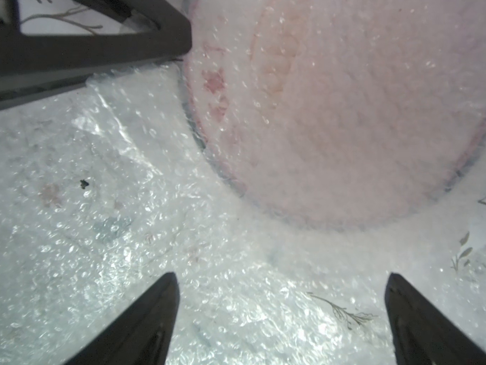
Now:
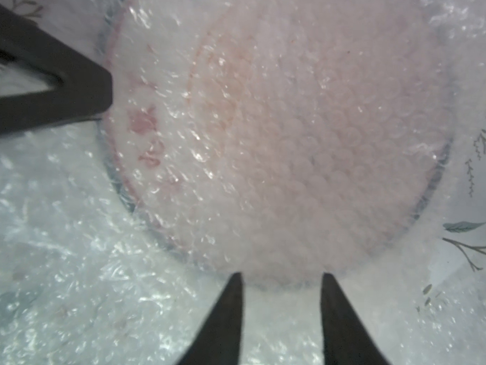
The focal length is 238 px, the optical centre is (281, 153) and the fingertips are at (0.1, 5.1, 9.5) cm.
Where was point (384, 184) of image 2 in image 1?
[426, 138]
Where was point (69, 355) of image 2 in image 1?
[155, 270]
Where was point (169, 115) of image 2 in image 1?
[234, 68]
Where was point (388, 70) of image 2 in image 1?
[439, 28]
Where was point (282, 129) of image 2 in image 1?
[332, 83]
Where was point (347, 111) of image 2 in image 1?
[394, 68]
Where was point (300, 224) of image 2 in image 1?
[345, 168]
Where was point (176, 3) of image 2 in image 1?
out of view
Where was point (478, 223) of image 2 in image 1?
out of view
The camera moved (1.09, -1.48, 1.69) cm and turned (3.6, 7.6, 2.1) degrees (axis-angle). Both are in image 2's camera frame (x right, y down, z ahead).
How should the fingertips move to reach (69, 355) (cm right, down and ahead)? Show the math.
Same point in image 1: (155, 270)
Lens distortion: small
With the camera's turn undone = (155, 270) rotated by (-3.6, -7.6, -2.1) degrees = (111, 306)
Parallax in y = 306 - 355 = -49 px
Pixels from centre = 306 - 153 = 153 px
Depth = (focal length × move down - pixels from centre × move ahead) / parallax = (238 × (-1.48) - 153 × 1.69) / (-49) = (-352.24 - 258.57) / (-49) = -610.81 / (-49) = 12.5 cm
Right of the camera ≈ -11.2 cm
Down from the camera ≈ 10.0 cm
From the fingertips = (right, down, depth) - fingertips = (-11.2, 10.0, 12.5) - (0.1, 5.1, 9.5) = (-11.3, 4.9, 3.0) cm
Between the fingers? no
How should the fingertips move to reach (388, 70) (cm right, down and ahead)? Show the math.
Same point in image 1: (439, 28)
Lens distortion: small, but non-square pixels can throw off triangulation
Estimated depth ≈ 14.2 cm
Right of the camera ≈ 6.4 cm
Down from the camera ≈ -4.6 cm
From the fingertips = (right, down, depth) - fingertips = (6.4, -4.6, 14.2) - (0.1, 5.1, 9.5) = (6.3, -9.7, 4.7) cm
Between the fingers? no
